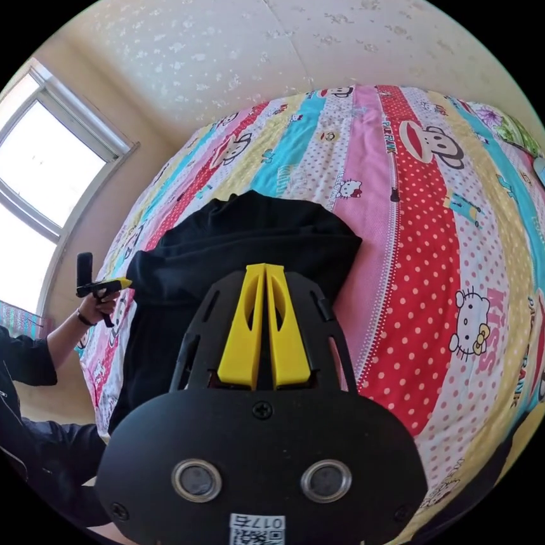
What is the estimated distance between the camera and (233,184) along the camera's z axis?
1.367 feet

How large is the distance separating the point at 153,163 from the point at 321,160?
4.823 feet

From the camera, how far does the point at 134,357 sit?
12.02 inches

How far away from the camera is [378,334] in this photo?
0.580 feet

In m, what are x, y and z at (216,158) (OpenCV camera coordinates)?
(-0.206, -0.430, 0.563)

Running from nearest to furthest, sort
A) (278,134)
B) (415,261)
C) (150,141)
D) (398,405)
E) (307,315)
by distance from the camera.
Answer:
(307,315), (398,405), (415,261), (278,134), (150,141)

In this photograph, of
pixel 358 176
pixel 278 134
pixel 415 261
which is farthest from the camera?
pixel 278 134

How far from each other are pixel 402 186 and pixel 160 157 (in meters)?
1.679

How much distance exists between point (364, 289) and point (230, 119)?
1.109 metres

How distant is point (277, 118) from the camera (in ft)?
1.710

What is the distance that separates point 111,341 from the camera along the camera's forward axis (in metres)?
0.395

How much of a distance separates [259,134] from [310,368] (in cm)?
69.5

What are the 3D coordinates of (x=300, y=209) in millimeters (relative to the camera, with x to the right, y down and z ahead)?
(46, -102, 273)

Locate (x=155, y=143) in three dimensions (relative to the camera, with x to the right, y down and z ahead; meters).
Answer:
(-0.962, -1.083, 1.040)

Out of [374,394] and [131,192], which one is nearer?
[374,394]

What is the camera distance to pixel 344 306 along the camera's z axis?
208mm

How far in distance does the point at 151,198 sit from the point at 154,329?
729 mm

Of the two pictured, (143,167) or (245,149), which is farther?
(143,167)

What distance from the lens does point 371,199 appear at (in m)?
0.254

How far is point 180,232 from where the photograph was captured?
38.9 cm

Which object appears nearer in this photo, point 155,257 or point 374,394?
point 374,394

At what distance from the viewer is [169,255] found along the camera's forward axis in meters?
0.358

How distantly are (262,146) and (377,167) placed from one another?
0.347m
